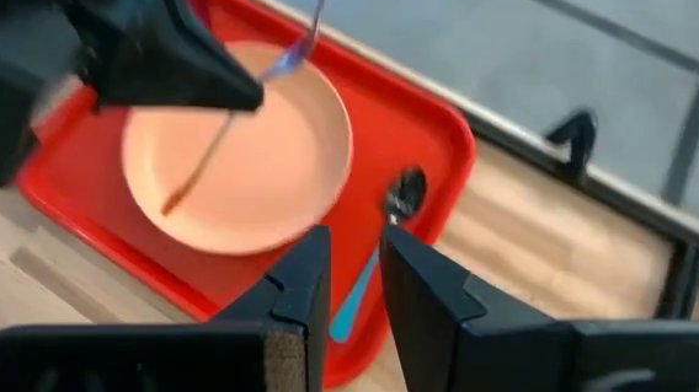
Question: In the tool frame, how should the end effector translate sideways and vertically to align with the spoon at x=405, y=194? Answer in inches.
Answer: Right by 3.2in, then down by 4.9in.

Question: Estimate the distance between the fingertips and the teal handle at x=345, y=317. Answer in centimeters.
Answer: 33.4cm.

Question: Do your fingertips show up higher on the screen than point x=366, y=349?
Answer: Yes.

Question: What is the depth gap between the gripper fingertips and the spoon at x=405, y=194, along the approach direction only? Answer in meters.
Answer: 0.310m.

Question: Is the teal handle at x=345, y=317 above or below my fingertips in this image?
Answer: Below.

